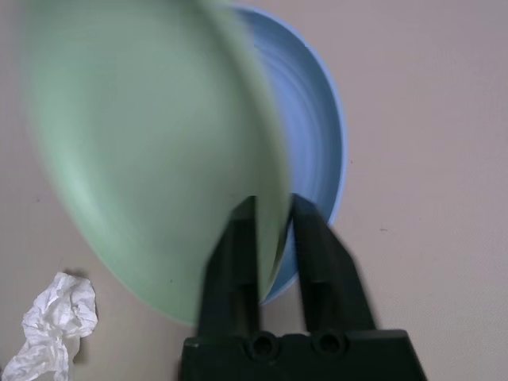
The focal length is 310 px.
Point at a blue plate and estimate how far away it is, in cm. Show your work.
Pixel: (305, 151)
Edges: (276, 19), (336, 211)
Span in the image = sqrt((336 - 276)^2 + (211 - 19)^2) = 201 px
True span ≈ 12.6 cm
Distance from the camera = focal length * true span / span in the image = 310 * 12.6 / 201 = 19.4 cm
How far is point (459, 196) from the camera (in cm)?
16.5
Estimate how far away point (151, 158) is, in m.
0.161
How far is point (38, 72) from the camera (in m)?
0.159
